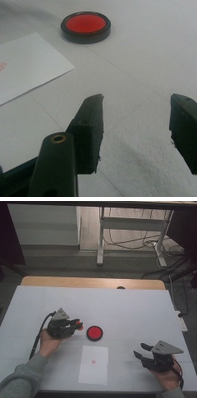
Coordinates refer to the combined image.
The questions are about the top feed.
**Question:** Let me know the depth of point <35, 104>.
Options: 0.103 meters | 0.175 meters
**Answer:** 0.175 meters

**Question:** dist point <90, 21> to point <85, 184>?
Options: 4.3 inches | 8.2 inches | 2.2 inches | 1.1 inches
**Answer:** 8.2 inches

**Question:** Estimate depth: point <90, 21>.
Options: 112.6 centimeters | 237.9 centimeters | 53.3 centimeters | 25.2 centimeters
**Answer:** 25.2 centimeters

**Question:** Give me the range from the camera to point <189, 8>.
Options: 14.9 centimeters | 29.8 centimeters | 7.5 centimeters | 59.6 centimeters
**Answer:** 29.8 centimeters

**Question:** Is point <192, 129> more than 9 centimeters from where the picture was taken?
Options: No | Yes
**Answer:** No

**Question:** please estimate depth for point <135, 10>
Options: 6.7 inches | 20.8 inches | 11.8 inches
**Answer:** 11.8 inches

